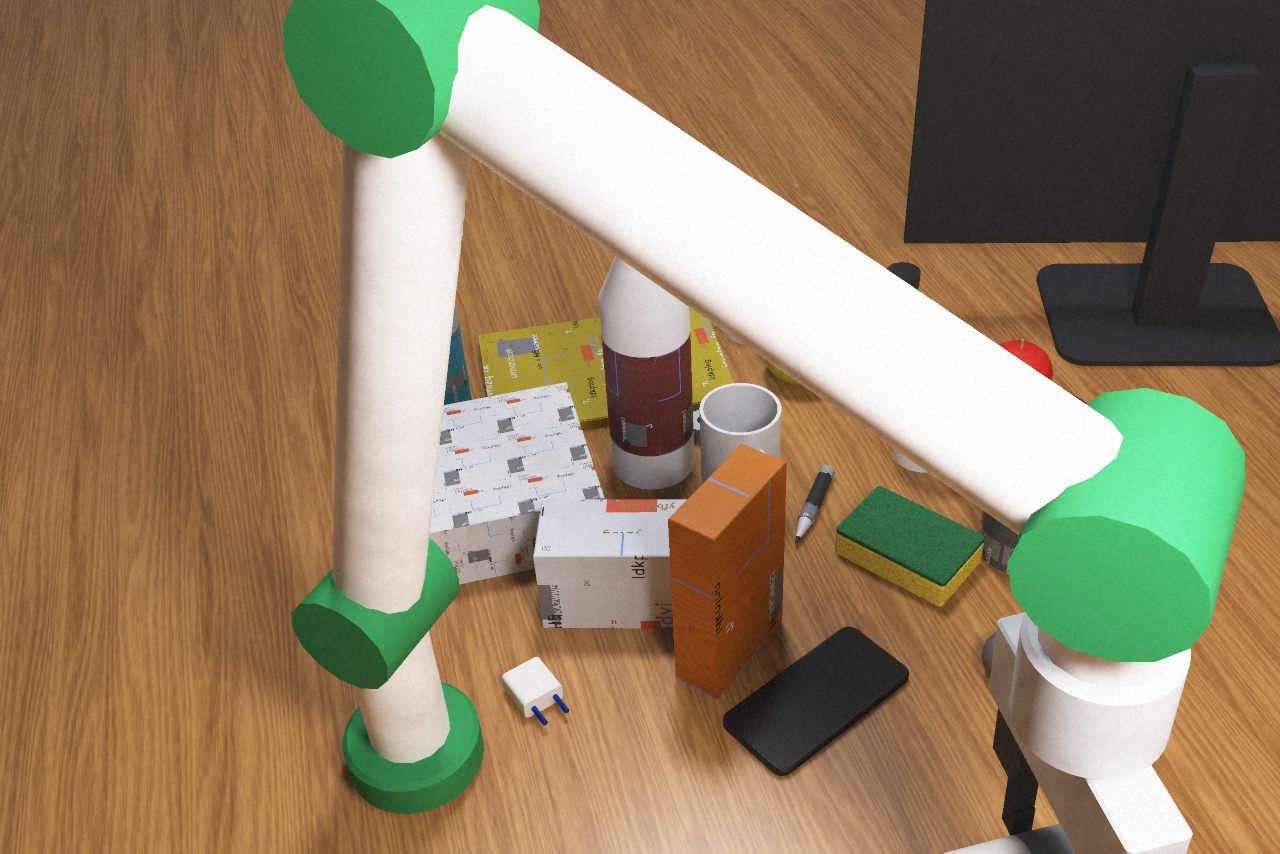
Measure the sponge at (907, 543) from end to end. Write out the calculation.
Physical span ≈ 10.9 cm
Endpoints: (850, 513), (968, 575)
Span in the image = √((968 - 850)² + (575 - 513)²) = 133 px
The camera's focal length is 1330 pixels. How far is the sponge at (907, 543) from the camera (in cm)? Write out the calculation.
Distance from the camera = focal length · physical span / span in the image = 1330 · 10.9 / 133 = 109.0 cm
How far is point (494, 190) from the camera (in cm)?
162.3
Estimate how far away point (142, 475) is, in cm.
125.2
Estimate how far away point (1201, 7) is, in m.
1.149
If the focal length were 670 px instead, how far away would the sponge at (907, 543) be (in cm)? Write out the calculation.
Distance from the camera = focal length · physical span / span in the image = 670 · 10.9 / 133 = 54.9 cm
